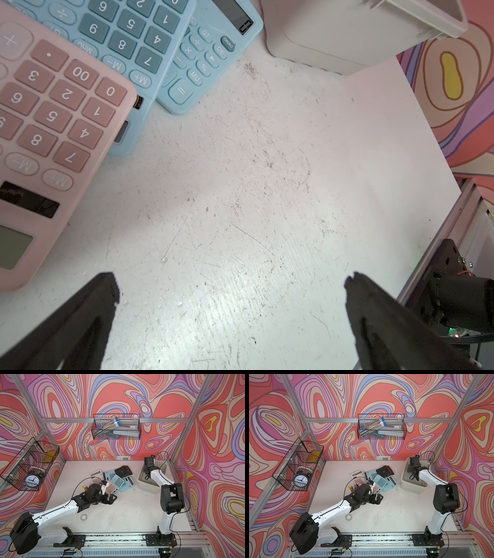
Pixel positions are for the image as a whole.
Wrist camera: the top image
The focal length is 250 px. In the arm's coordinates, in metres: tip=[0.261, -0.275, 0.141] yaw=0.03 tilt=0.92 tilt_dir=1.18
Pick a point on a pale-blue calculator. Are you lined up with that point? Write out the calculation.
Pale-blue calculator: at (219, 32)
Spot straight below the gripper: (155, 264)
Offset right in the image ≈ 0.040 m
Offset up in the image ≈ 0.216 m
Image right, in the arm's axes = (cos(yaw), sin(yaw)) = (cos(0.03), sin(0.03)) = (1.000, 0.030)
Image up, in the arm's axes = (-sin(yaw), cos(yaw)) = (-0.030, 1.000)
Move = offset right · image right + offset up · image up = 0.040 · (1.000, 0.030) + 0.216 · (-0.030, 1.000) = (0.034, 0.217) m
Target = tip + move = (0.261, -0.275) + (0.034, 0.217) = (0.295, -0.058) m
Length of the move = √(0.034² + 0.217²) = 0.220 m
Lined up (within 0.02 m)? 0.220 ≥ 0.02, so no
